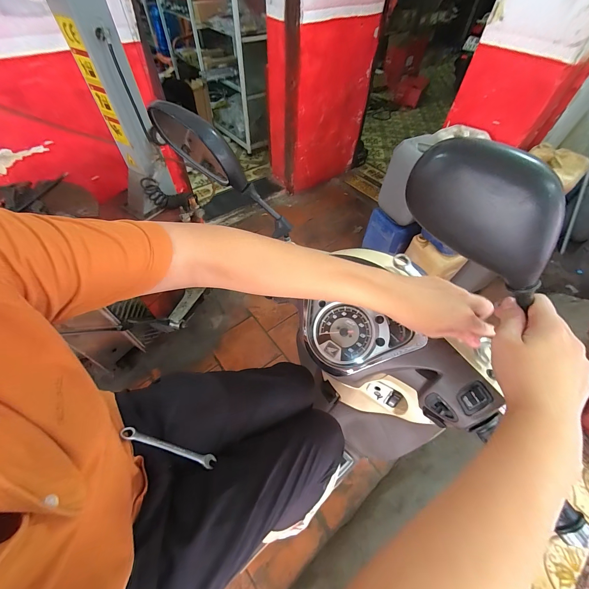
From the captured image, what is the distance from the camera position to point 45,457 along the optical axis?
0.228m

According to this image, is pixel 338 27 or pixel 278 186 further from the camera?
pixel 278 186

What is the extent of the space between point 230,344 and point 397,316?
1366mm

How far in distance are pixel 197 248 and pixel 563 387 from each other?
35.1 centimetres

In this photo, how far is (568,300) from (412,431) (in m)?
1.879

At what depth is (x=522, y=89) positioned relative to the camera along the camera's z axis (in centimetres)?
128.5

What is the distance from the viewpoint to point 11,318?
0.626ft

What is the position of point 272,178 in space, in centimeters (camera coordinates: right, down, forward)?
(-19.4, -100.1, 231.5)

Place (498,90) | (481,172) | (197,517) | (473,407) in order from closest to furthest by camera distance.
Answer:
(481,172)
(473,407)
(197,517)
(498,90)

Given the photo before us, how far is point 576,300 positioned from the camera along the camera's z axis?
67.74 inches

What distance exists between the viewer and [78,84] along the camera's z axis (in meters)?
1.215

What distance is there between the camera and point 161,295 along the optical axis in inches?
50.03

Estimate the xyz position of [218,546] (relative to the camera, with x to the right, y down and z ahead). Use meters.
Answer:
(-0.101, 0.334, 0.356)

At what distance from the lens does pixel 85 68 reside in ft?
3.232

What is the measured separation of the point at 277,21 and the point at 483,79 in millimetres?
1292

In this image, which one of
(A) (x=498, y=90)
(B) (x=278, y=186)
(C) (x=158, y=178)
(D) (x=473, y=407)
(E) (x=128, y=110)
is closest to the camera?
(D) (x=473, y=407)

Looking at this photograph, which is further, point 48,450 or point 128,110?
point 128,110

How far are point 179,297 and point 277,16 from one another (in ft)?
6.279

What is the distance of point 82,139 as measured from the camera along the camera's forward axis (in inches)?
52.41

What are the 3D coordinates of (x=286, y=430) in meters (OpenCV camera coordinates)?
(-0.015, 0.251, 0.493)

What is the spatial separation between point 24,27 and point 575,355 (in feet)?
6.341

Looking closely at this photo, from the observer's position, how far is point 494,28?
1.240 m
